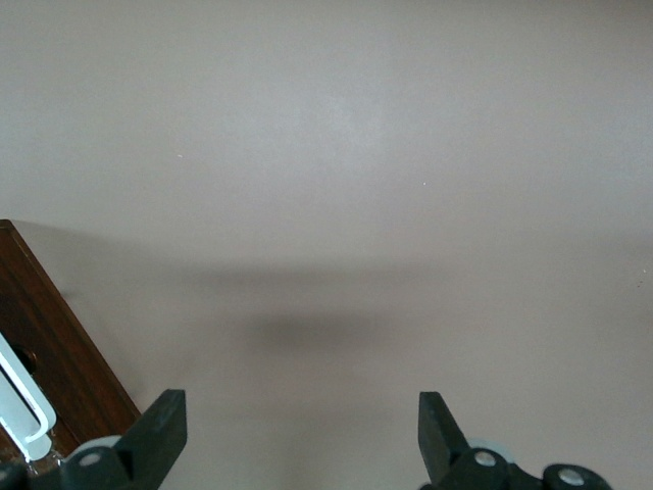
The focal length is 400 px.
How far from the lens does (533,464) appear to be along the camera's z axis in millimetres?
641

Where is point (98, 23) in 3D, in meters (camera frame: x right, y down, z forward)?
(-0.290, -0.284, 0.493)

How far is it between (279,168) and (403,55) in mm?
218

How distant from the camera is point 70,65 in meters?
0.502

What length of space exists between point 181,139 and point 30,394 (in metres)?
0.334

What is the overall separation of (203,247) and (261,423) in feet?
0.945

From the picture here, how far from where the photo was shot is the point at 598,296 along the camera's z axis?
0.585 meters

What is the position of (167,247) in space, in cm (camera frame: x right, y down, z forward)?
(-22.6, -0.4, 55.4)

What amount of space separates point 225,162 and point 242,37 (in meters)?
0.159

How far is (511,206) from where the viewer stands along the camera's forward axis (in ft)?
1.817

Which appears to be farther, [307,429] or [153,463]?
[307,429]

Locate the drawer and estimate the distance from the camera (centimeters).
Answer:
[56, 347], 51.4 centimeters

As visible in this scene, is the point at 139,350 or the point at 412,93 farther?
the point at 139,350

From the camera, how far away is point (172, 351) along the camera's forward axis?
586mm

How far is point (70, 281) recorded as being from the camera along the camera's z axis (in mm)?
560

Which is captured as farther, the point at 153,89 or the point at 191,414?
the point at 191,414

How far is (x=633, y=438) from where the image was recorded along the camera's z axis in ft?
2.087

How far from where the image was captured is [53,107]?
0.512 metres
